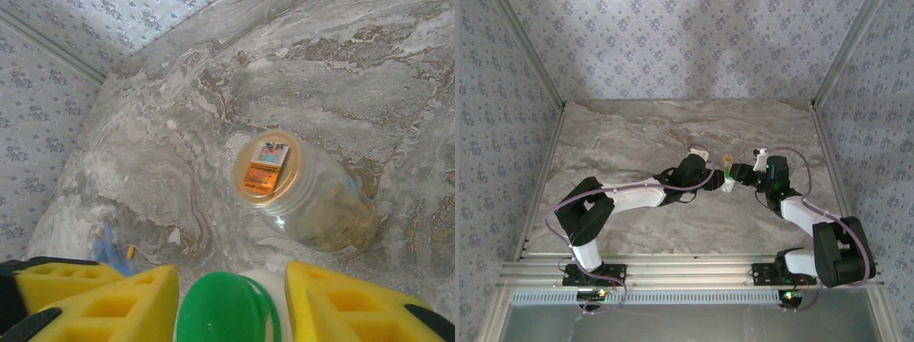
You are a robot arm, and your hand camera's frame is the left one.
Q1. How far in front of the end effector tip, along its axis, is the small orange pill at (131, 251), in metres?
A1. 0.197

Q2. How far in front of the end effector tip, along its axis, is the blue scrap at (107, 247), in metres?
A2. 0.203

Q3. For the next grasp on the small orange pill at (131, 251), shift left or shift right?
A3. left

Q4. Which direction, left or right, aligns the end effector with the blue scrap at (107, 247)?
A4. left

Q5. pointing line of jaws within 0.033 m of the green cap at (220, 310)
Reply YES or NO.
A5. YES.

